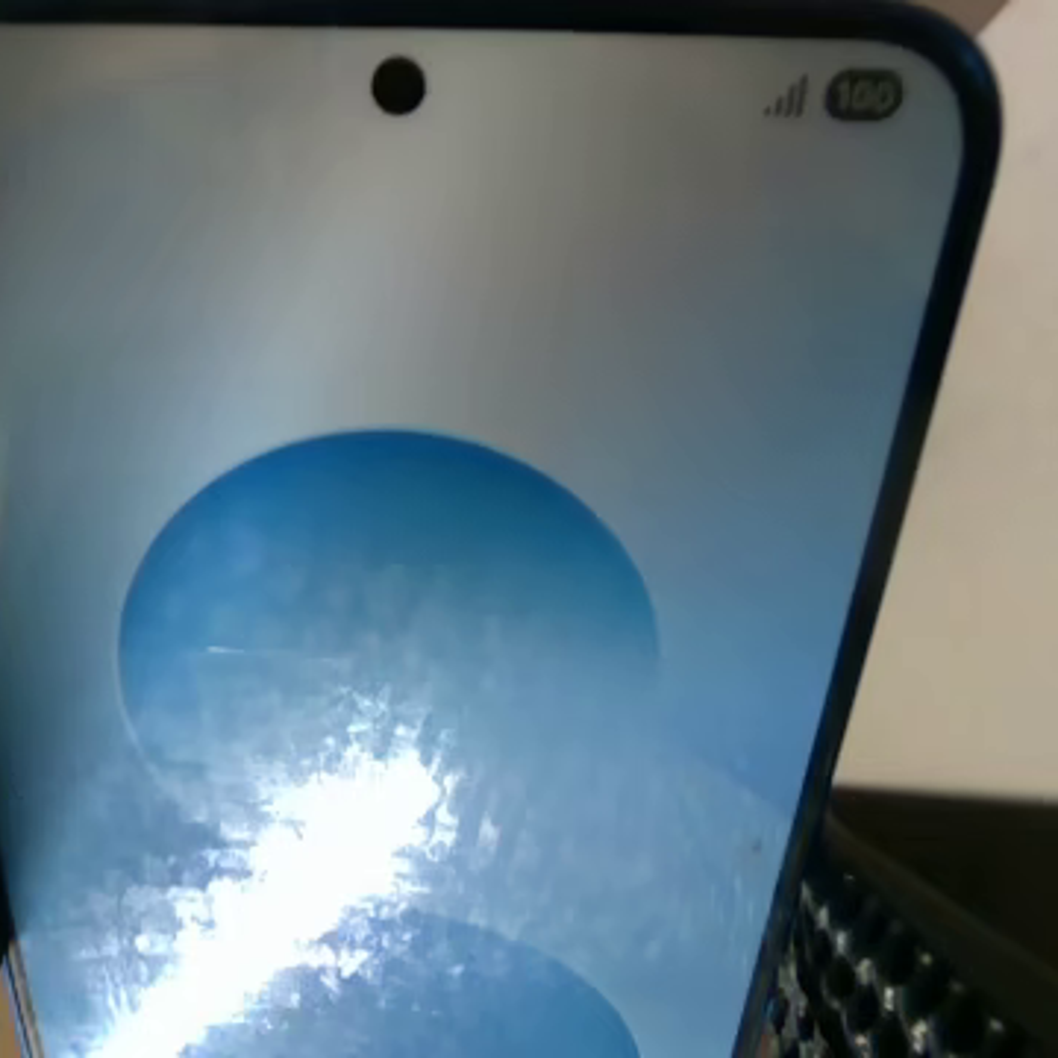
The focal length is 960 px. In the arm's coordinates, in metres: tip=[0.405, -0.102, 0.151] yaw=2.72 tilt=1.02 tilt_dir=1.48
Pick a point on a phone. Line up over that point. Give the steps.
Phone: at (407, 310)
Where the gripper would land: (382, 867)
Gap right in the image ~ 0.022 m
Gap up in the image ~ 0.035 m
Image right, in the arm's axes = (cos(yaw), sin(yaw)) = (cos(2.72), sin(2.72)) = (-0.912, 0.409)
Image up, in the arm's axes = (-sin(yaw), cos(yaw)) = (-0.409, -0.912)
Move = gap right * image right + gap up * image up = 0.022 * (-0.912, 0.409) + 0.035 * (-0.409, -0.912) = (-0.034, -0.023) m
Target = tip + move = (0.405, -0.102) + (-0.034, -0.023) = (0.371, -0.125) m
Length of the move = sqrt((-0.034)**2 + (-0.023)**2) = 0.041 m
Already lined up (within 0.02 m)? 0.041 >= 0.02, so no
